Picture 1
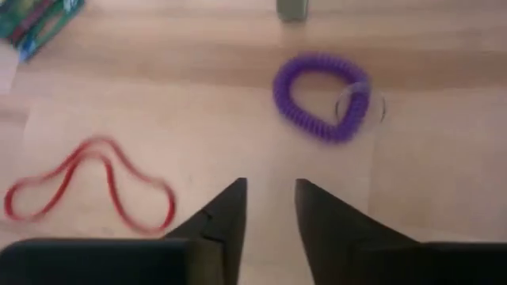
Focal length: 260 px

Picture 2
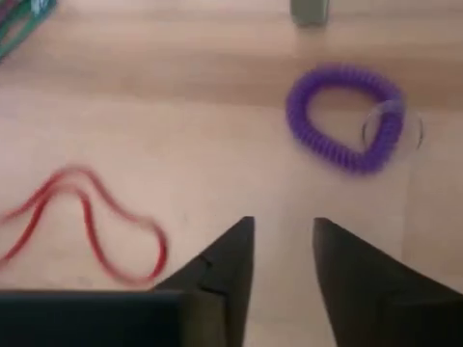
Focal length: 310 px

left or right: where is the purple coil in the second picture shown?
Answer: right
